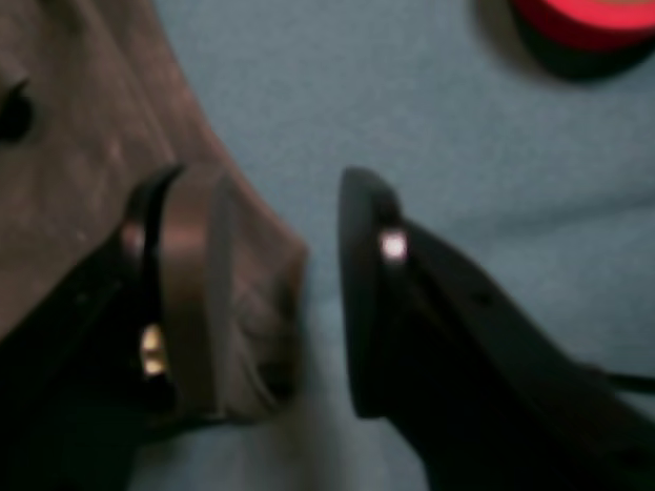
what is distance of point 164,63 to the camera 14.8 centimetres.
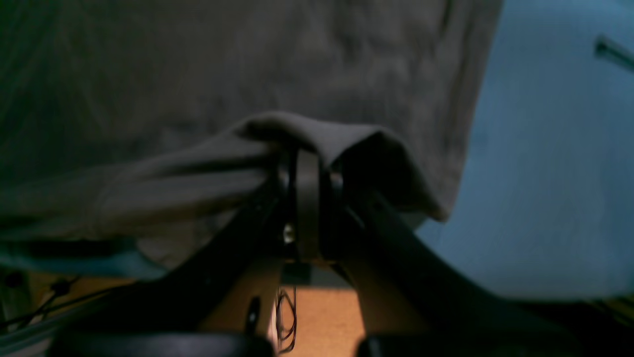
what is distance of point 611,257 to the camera 14.7 centimetres.
